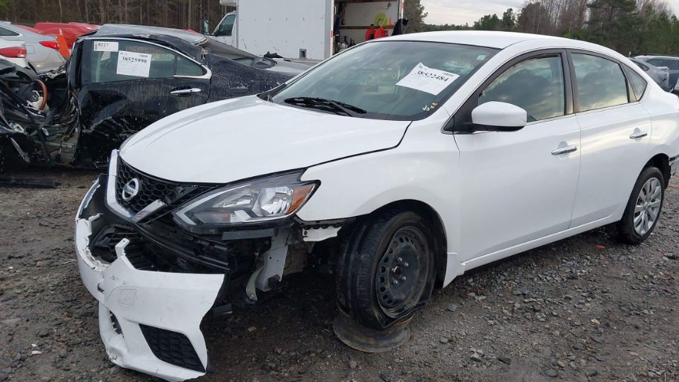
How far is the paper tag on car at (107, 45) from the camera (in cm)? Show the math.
Opposite edges: (93, 46), (118, 47)
Real span: about 25.8 cm
Apparent span = sqrt((118 - 93)^2 + (47 - 46)^2) = 25 px
Focal length: about 570 px
Distance = focal length * real span / apparent span = 570 * 25.8 / 25 = 588.2 cm
